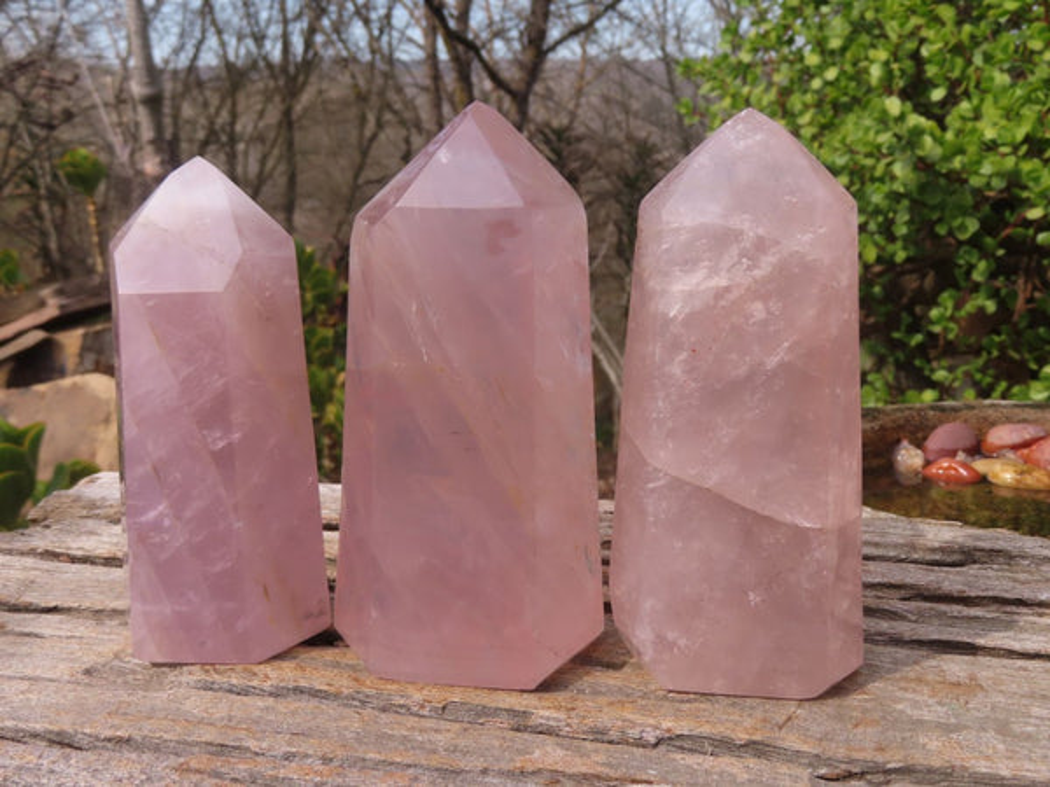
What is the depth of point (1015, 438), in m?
0.399
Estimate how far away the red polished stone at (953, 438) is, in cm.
40.5
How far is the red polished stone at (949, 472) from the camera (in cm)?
39.2
